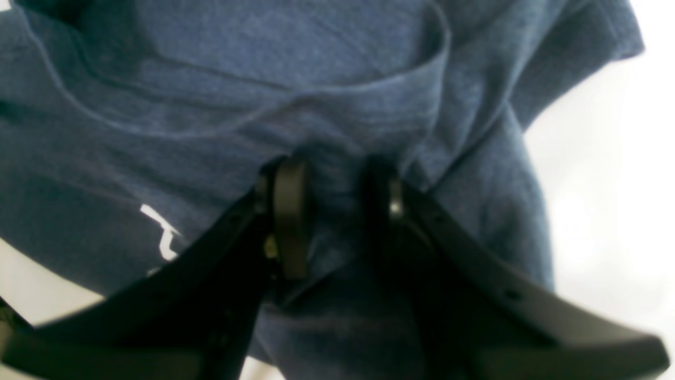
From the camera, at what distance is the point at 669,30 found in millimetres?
119

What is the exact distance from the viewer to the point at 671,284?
132 millimetres
